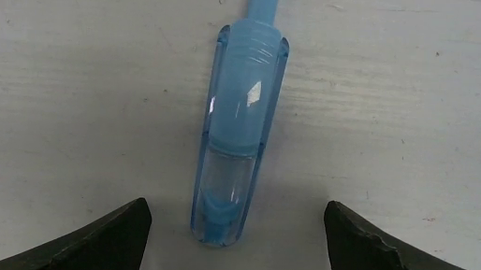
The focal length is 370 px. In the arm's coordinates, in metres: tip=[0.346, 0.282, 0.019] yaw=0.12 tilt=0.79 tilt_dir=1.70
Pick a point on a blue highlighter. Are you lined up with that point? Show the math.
Blue highlighter: at (253, 49)
Going straight down, the gripper lands at: (236, 210)
Offset right in the image ≈ 0.006 m
Offset up in the image ≈ 0.061 m
Image right, in the arm's axes = (cos(yaw), sin(yaw)) = (cos(0.12), sin(0.12)) = (0.993, 0.120)
Image up, in the arm's axes = (-sin(yaw), cos(yaw)) = (-0.120, 0.993)
Move = offset right * image right + offset up * image up = 0.006 * (0.993, 0.120) + 0.061 * (-0.120, 0.993) = (-0.001, 0.061) m
Goal = tip + move = (0.346, 0.282) + (-0.001, 0.061) = (0.345, 0.343) m
Length of the move = sqrt((-0.001)^2 + 0.061^2) = 0.061 m
Lined up (within 0.02 m)? 0.061 >= 0.02, so no
